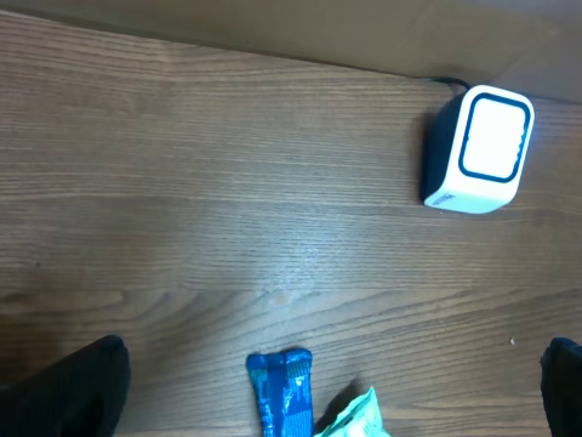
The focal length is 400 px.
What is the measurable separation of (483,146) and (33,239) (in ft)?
1.426

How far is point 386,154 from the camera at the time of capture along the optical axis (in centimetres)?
44.8

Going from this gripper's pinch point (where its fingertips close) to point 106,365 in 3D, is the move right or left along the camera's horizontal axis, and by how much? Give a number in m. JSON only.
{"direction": "left", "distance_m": 0.049}

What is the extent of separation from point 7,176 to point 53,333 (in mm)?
146

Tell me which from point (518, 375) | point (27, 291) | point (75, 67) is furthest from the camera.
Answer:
point (518, 375)

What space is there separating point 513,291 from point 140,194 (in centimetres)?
43.2

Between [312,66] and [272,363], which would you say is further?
[312,66]

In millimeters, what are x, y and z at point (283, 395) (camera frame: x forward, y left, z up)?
(358, 6, -160)

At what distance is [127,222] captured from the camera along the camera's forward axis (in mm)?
388

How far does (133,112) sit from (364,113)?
24.5cm

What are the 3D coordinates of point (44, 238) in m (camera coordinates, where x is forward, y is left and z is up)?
(0.373, 0.219, -0.018)

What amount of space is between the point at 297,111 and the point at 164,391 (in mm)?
310

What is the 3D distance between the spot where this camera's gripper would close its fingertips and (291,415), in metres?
0.296

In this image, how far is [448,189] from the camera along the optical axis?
39.3 cm

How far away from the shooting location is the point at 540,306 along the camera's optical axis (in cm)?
45.4

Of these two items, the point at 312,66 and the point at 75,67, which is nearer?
the point at 75,67

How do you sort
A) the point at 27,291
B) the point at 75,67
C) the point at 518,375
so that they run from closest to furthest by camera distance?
1. the point at 27,291
2. the point at 75,67
3. the point at 518,375

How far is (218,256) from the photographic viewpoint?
0.397 m

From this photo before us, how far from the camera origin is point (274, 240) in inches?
16.12

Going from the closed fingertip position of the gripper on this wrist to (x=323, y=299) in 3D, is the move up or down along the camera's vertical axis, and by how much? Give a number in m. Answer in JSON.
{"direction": "down", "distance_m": 0.050}

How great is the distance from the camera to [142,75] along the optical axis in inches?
16.25

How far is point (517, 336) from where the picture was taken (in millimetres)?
441

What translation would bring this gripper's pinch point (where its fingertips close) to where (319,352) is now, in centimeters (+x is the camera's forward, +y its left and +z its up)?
(30.5, -2.1, -10.2)

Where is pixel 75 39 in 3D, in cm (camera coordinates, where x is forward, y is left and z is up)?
(40.7, 20.9, 17.5)

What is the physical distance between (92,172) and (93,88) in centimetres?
8.5

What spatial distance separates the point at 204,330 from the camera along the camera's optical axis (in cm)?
38.4

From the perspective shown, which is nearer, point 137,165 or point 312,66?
point 137,165
